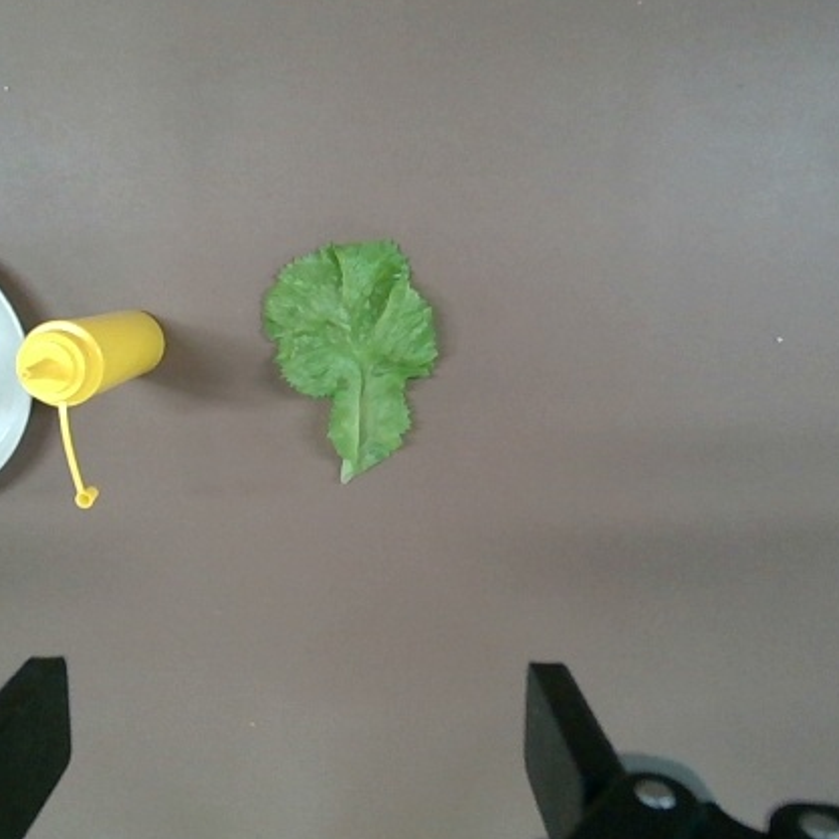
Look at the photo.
Would the gripper still be short of the green lettuce leaf after advancing 0.2m in the direction it points? Return a boolean.
=> true
in the cam frame, jaws up or down toward the yellow squeeze bottle
Answer in a sentence.
=> Shift up, then it points at the yellow squeeze bottle.
What planar move lines the claw up with the green lettuce leaf, no forward motion? Answer in a sentence.
=> That's 0.009m to the right and 0.066m up.
How far ahead of the fingertips is the yellow squeeze bottle, measured along the gripper's pointing direction? Tell me briefly.
=> Estimated 0.262m.
